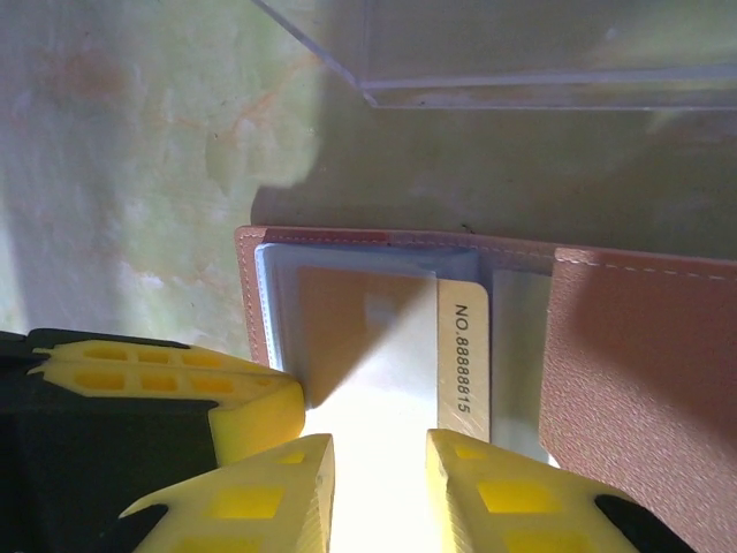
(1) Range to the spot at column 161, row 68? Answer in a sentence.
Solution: Measured from the camera, the spot at column 161, row 68 is 15.4 centimeters away.
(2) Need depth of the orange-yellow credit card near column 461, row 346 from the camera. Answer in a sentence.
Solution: The estimated depth of the orange-yellow credit card near column 461, row 346 from the camera is 9.6 centimeters.
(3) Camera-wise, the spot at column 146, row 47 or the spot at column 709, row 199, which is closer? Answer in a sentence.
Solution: In the comparison between the spot at column 146, row 47 and the spot at column 709, row 199, the closer to the camera is the spot at column 709, row 199.
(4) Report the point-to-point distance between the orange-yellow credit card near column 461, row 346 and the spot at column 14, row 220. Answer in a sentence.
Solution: The estimated distance from the spot at column 14, row 220 to the orange-yellow credit card near column 461, row 346 is 30.1 centimeters.
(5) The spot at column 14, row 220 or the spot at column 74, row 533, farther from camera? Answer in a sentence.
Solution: Of the spot at column 14, row 220 and the spot at column 74, row 533, the camera is farther from the spot at column 14, row 220.
